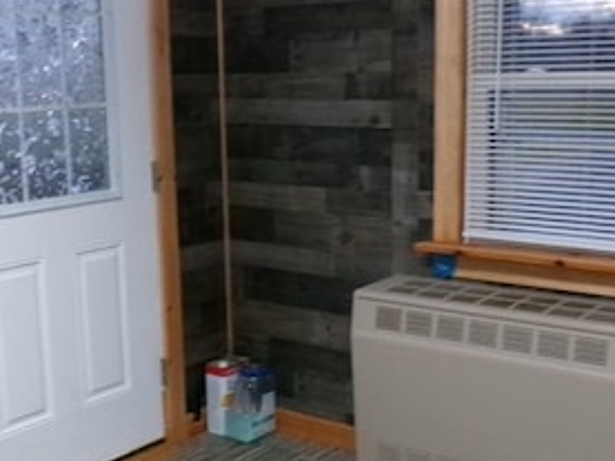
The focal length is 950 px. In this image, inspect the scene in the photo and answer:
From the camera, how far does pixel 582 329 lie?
2.82m

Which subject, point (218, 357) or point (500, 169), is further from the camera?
point (218, 357)

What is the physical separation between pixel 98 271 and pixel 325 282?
874 mm

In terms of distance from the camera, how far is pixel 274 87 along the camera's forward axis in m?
3.70

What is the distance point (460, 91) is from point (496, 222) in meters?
0.46

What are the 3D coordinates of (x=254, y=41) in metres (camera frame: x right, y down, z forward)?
(-0.21, -0.73, 3.72)

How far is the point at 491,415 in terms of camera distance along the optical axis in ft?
9.85

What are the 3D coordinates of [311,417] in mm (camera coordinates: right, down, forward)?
(16, 756, 3803)

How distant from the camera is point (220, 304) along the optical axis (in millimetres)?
3942

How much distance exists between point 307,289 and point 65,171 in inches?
41.7

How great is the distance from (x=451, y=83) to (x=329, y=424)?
4.65ft

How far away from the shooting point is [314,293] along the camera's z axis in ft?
12.3

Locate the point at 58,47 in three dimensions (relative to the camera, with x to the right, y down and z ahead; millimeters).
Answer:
(-831, -609, 3189)

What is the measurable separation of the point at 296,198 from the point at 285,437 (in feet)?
3.23

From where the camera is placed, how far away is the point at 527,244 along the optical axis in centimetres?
324

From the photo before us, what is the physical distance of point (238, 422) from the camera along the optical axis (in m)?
3.79

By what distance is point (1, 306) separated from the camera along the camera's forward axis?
308 centimetres

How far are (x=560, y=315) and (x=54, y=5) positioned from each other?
1915 millimetres

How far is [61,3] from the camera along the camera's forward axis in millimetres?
3185

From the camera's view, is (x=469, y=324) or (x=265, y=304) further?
(x=265, y=304)
